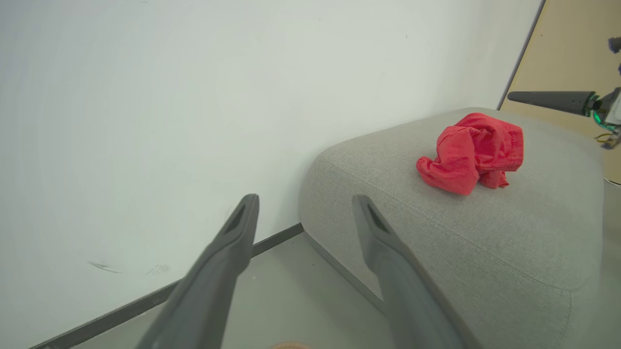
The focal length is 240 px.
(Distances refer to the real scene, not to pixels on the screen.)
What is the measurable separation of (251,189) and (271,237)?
0.20 m

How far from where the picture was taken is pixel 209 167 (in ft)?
1.52

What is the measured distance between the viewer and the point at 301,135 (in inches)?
22.39

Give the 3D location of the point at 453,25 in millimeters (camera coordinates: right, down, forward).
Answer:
(454, -450, 728)

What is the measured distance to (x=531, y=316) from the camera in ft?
0.95

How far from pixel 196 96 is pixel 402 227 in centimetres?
41.0

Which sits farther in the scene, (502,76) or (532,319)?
(502,76)

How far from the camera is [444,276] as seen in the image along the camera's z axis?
35.6 cm

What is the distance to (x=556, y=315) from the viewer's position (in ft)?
0.91

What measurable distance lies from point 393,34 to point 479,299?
0.59 meters

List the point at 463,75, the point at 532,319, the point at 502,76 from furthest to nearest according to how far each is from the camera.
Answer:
the point at 502,76 > the point at 463,75 > the point at 532,319

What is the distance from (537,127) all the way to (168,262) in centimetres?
114.3

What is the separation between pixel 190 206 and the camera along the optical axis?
18.74 inches

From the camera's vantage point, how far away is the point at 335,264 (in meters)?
0.61

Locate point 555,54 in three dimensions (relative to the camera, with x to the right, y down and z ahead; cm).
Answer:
(126.9, -59.0, 114.4)

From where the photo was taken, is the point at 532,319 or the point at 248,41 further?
the point at 248,41

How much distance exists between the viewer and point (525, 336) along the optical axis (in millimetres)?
294

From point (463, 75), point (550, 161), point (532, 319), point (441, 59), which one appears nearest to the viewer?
point (532, 319)

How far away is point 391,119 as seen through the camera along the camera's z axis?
0.77 metres

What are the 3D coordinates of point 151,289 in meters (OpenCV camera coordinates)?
(-0.350, 0.268, 0.508)

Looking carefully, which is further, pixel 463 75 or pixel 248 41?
pixel 463 75

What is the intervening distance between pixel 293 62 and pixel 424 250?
1.360ft

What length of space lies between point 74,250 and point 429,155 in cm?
68.0
